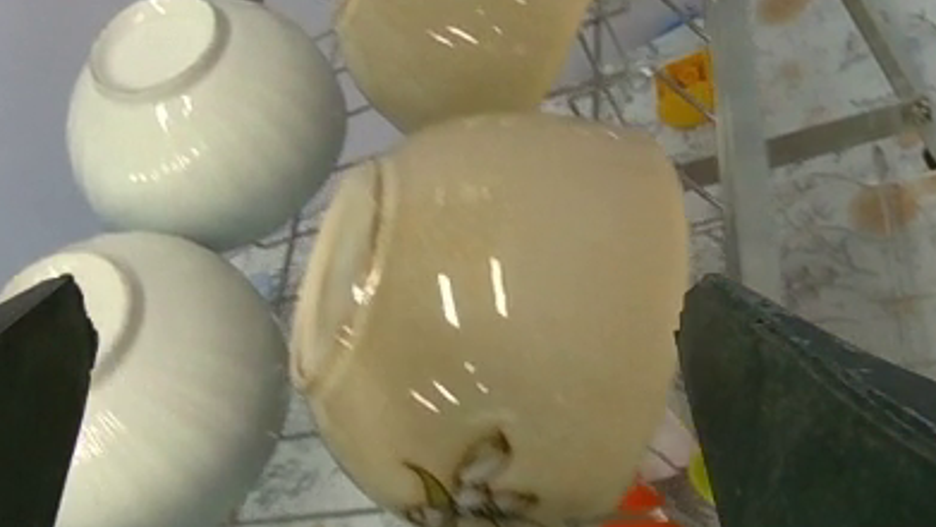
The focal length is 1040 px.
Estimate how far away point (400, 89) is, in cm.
32.0
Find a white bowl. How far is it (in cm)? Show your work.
Pixel: (204, 106)
Endpoints: (75, 91), (342, 148)
Apparent span = √((342 - 75)² + (148 - 91)²) = 273 px
Physical span ≈ 10.6 cm
Depth = focal length × physical span / apparent span = 1040 × 10.6 / 273 = 40.4 cm
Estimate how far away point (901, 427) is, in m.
0.09
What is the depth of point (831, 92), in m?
0.70
